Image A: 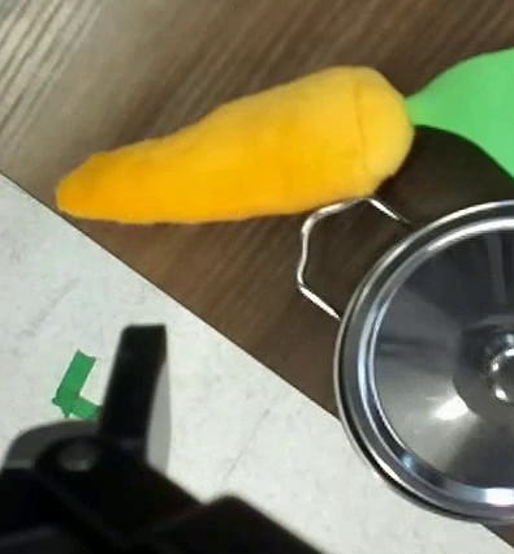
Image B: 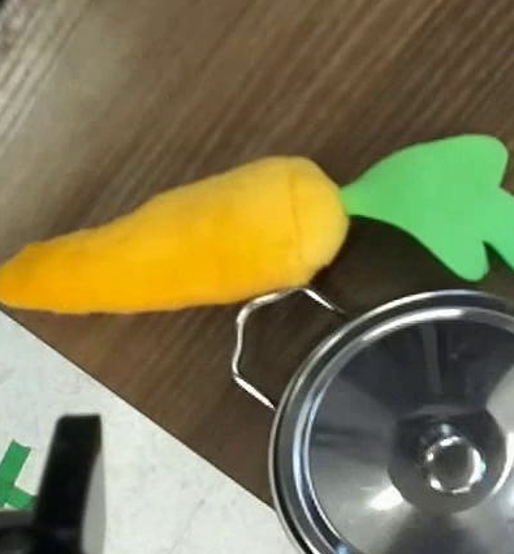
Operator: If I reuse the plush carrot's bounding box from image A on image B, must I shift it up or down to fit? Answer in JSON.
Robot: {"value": "down"}
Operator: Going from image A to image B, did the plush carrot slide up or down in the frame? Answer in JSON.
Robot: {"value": "down"}
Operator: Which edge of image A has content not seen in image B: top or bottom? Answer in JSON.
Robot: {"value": "bottom"}
